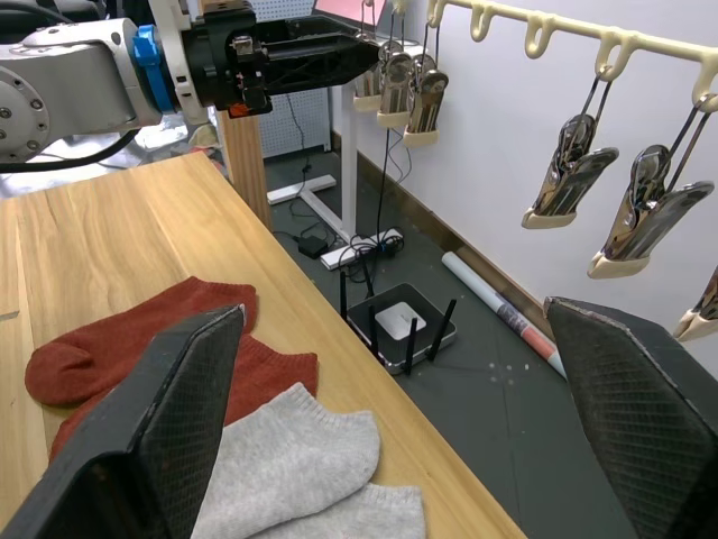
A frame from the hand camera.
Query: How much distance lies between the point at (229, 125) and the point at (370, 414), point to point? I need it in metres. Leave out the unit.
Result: 0.417
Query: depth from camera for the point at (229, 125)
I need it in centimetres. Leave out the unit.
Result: 56.1
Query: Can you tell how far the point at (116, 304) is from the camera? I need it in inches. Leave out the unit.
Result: 16.6
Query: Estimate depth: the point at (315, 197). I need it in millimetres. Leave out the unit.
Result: 1633
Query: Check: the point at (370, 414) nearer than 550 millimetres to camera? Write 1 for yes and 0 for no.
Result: 1
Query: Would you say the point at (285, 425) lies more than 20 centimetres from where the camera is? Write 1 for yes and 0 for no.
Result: 1
